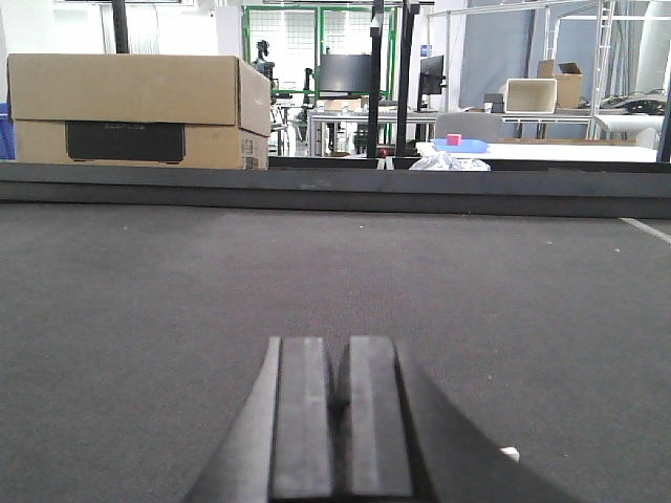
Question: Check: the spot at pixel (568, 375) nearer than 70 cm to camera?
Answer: Yes

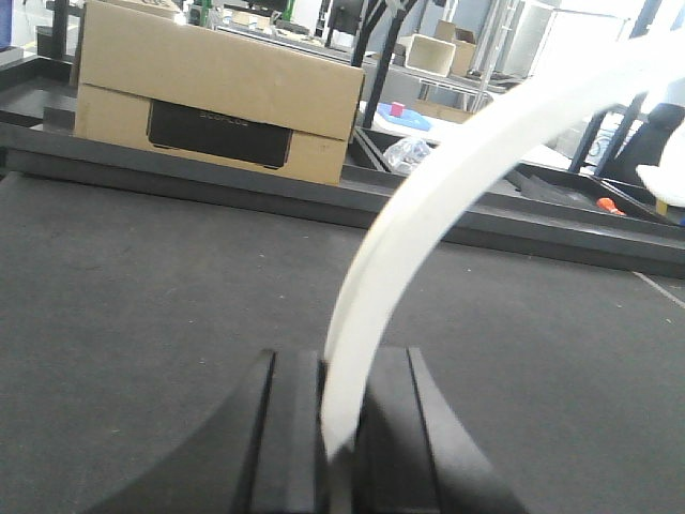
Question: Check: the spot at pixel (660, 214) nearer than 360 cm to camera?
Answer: Yes

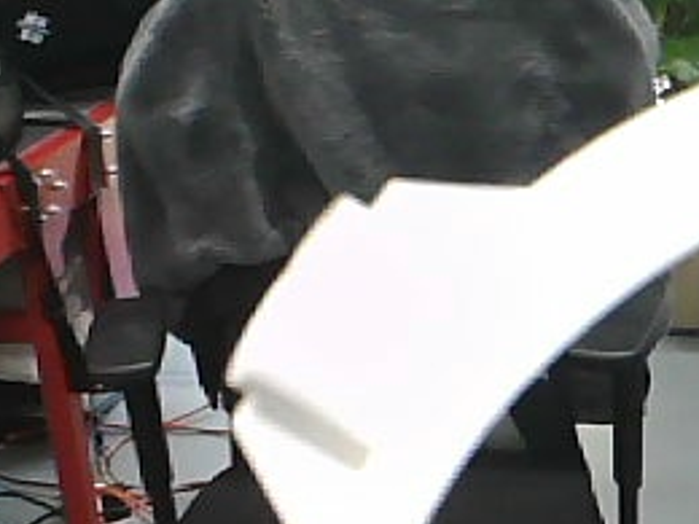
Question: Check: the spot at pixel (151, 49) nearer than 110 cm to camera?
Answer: No

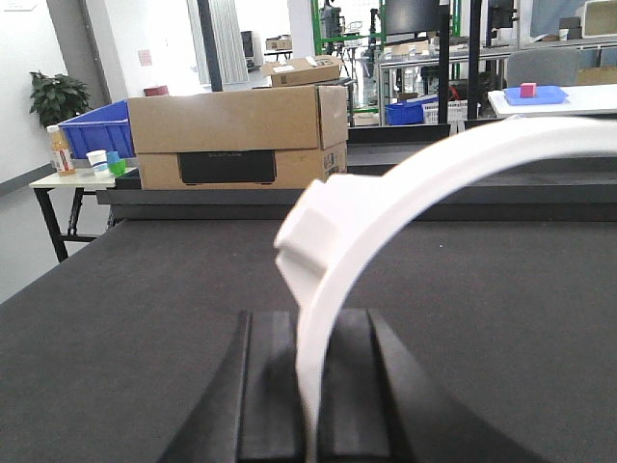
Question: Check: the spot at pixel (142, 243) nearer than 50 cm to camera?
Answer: No

